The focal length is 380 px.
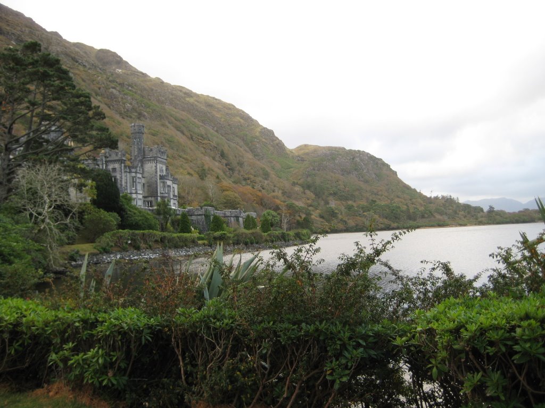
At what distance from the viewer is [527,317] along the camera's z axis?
100 inches

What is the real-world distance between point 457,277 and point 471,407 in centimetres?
322

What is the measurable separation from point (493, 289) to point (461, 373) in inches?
94.9

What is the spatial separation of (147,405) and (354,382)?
2.10 meters

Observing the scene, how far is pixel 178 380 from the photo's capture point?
3.81 meters

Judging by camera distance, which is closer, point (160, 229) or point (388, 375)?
point (388, 375)

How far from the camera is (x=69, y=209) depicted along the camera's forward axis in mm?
26469

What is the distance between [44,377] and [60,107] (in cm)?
2413

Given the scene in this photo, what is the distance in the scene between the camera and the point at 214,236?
40.3 meters

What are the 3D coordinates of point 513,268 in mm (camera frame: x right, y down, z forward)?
(2641, 702, 4160)

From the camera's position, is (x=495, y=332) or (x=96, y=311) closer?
(x=495, y=332)

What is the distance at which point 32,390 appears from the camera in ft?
14.4

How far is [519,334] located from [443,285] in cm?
272

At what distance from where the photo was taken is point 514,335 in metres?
2.41

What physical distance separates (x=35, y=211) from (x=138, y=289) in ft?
69.8

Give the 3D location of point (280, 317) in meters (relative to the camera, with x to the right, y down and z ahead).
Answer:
(0.07, 1.06, 3.55)

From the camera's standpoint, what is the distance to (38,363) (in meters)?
4.57

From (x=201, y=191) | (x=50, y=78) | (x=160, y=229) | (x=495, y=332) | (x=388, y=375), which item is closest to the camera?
(x=495, y=332)

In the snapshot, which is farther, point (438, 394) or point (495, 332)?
point (438, 394)

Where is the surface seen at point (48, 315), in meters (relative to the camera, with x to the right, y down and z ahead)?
(-2.57, 1.28, 4.36)

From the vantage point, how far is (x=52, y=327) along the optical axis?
167 inches

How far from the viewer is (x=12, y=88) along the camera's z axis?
19828mm

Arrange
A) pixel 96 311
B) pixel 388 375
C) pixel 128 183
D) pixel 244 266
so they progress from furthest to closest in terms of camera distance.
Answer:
1. pixel 128 183
2. pixel 244 266
3. pixel 96 311
4. pixel 388 375
